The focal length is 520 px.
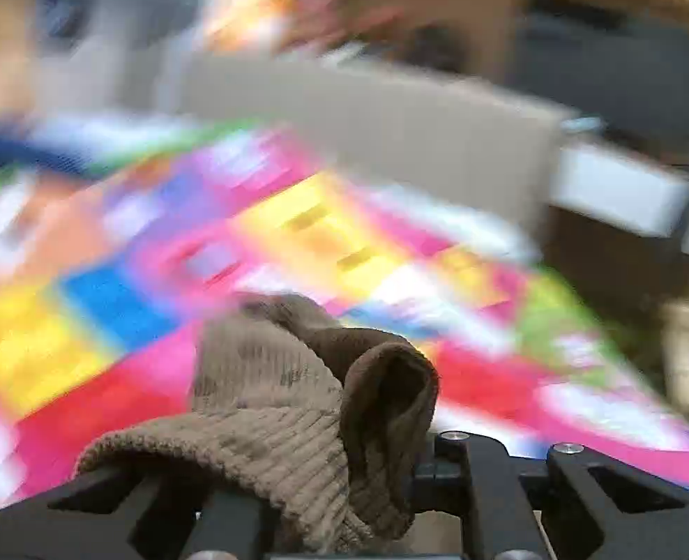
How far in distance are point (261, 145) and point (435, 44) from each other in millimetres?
1302

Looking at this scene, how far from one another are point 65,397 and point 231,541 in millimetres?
268

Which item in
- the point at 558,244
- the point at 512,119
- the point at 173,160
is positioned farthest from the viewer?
the point at 558,244

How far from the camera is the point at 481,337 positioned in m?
0.666

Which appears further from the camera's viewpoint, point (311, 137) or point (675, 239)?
point (311, 137)

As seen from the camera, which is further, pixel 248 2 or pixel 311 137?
pixel 248 2

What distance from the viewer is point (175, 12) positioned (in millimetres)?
2330

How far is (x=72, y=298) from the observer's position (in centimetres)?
35.0

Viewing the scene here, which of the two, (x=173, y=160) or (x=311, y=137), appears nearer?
(x=173, y=160)

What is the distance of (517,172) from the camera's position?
120.4 centimetres

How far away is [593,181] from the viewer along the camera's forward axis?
1.167 meters

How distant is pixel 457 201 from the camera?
1.291 m

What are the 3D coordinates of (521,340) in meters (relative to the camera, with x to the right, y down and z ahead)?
(0.256, 0.088, 0.724)

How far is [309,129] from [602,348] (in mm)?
1059

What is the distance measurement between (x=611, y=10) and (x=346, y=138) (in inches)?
38.46

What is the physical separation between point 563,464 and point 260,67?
1.739 m

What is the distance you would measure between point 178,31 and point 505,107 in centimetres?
190.8

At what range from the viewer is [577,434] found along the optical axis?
374mm

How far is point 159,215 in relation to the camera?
492mm

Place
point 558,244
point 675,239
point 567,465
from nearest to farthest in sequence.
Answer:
point 567,465 < point 675,239 < point 558,244

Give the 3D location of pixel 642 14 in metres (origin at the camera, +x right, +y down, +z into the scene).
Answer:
(0.944, -0.865, 1.313)

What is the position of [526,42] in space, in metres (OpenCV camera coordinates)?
(0.584, -0.776, 1.495)

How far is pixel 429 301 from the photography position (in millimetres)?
670
